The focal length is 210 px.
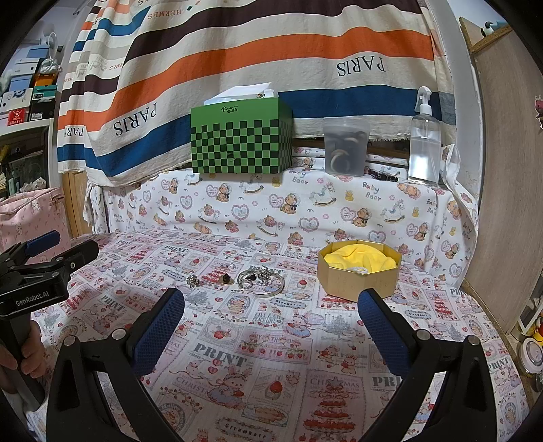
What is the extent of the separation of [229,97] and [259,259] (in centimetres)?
30.9

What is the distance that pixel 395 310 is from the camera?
21.3 centimetres

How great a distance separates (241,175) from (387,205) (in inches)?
10.73

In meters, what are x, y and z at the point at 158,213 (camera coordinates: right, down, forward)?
(-0.287, -0.039, 0.472)

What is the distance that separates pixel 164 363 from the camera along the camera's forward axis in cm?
14.9

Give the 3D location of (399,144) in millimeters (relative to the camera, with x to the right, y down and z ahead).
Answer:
(326, -215, 425)

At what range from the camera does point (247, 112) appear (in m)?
0.31

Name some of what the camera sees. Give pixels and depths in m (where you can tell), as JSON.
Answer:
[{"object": "dark-stoned ring", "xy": [226, 279]}, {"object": "gold box", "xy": [359, 272], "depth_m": 0.241}, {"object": "bangle", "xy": [265, 281]}]

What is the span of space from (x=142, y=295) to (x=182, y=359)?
12.4 cm

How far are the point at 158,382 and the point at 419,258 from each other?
1.506ft

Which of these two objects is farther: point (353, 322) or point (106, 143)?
point (106, 143)

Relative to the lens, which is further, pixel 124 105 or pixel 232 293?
pixel 124 105

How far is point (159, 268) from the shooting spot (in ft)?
0.99

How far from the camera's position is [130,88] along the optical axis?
1.026 ft

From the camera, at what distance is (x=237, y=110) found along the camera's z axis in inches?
12.34

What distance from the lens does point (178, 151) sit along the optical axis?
1.385 ft

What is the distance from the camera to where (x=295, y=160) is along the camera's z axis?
45.2 centimetres

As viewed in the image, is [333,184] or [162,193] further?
[162,193]
